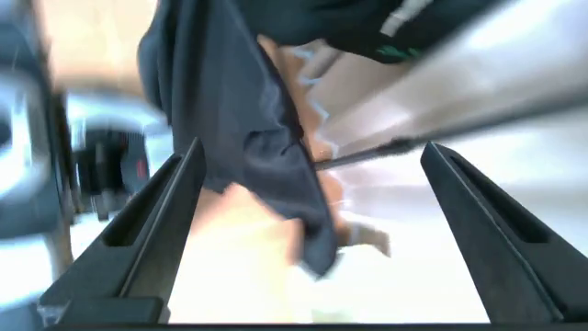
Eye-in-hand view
Of the spot at pixel 40,244 and the spot at pixel 112,51, the more distant from the viewpoint is the spot at pixel 112,51.
The estimated distance from the spot at pixel 16,228 to the spot at pixel 139,132 is 64.8 cm.
The camera sees the spot at pixel 139,132 at a depth of 92.6 cm.
